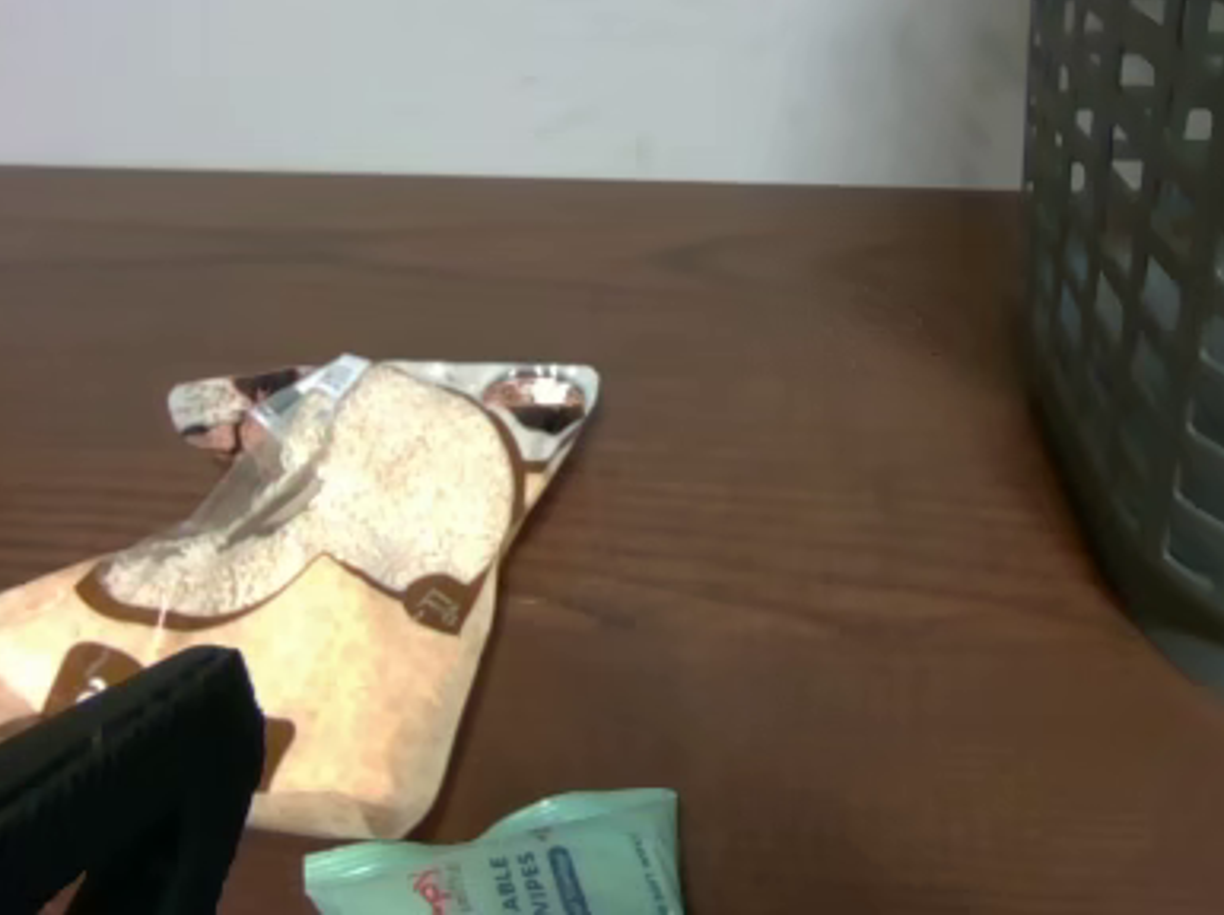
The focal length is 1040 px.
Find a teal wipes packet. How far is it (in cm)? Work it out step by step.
Pixel: (500, 865)
Edge pixels: (329, 851), (678, 851)
Size in the image = 678 - 329 = 349 px
Actual size ≈ 8.0 cm
Depth = focal length · actual size / size in the image = 1040 · 8.0 / 349 = 23.8 cm
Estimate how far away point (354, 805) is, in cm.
25.9
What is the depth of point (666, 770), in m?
0.28
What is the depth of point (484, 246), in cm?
54.5
